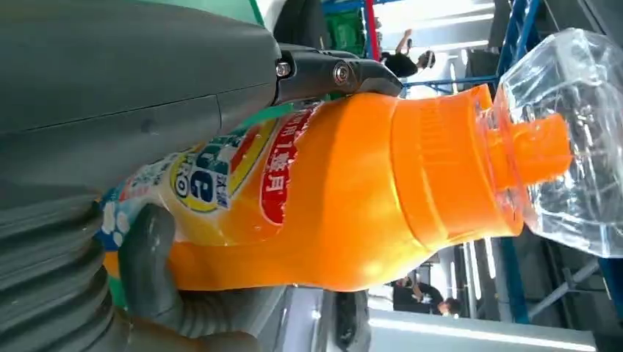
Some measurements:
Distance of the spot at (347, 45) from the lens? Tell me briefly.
2.58 meters or so.
